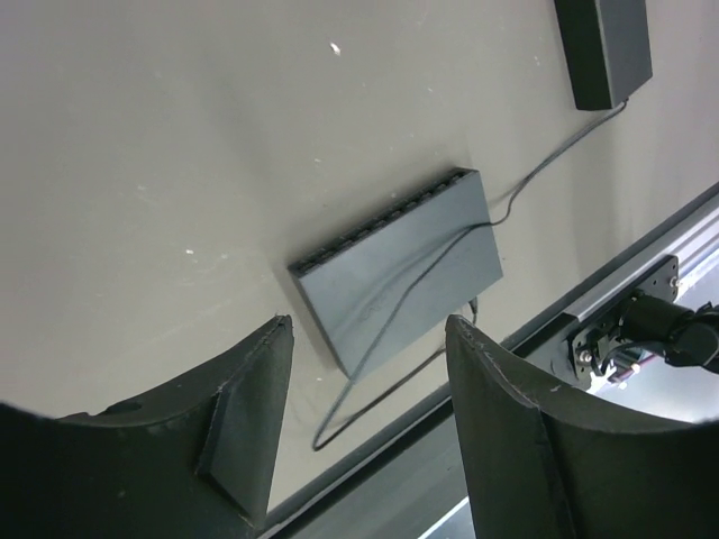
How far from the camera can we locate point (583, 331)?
0.495 meters

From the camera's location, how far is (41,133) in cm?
21.7

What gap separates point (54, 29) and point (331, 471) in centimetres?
35.9

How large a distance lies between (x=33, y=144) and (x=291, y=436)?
25.8 cm

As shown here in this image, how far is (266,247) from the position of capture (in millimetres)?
292

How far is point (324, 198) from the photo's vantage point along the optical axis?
302mm

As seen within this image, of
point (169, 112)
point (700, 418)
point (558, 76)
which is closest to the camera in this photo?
point (169, 112)

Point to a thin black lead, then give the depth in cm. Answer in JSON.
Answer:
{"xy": [419, 275], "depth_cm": 33.2}

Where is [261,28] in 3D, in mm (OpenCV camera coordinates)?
(-60, -140, 253)

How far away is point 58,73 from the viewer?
214mm

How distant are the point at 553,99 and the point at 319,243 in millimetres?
247

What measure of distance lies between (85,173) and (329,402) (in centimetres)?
23.6

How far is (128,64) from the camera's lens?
0.744 feet

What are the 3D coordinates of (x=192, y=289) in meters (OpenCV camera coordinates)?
(-0.109, 0.012, 0.276)

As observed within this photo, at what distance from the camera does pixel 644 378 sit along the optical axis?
62.1cm

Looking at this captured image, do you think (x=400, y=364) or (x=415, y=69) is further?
(x=400, y=364)

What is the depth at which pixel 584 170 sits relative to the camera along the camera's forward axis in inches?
16.89

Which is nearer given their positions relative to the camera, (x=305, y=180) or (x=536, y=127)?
(x=305, y=180)
